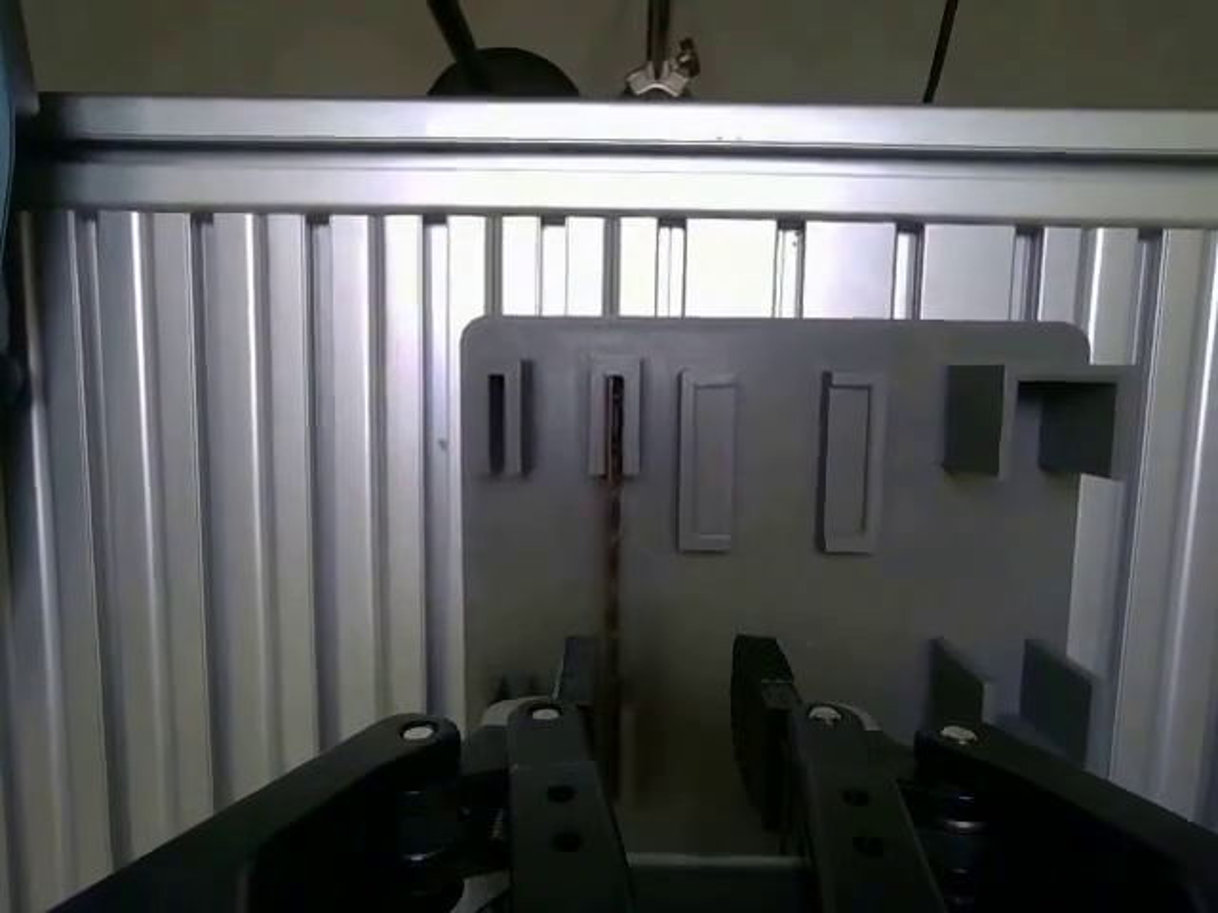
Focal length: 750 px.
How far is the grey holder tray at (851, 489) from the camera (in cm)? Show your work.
Real size ~ 20.5 cm
Edge pixels: (465, 583), (1068, 588)
Size in pixels = sqrt((1068 - 465)**2 + (588 - 583)**2) = 603 px
Depth = focal length * real size / size in pixels = 750 * 20.5 / 603 = 25.5 cm
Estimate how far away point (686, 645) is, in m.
0.257
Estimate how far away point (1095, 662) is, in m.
0.260
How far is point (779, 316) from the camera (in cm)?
25.2
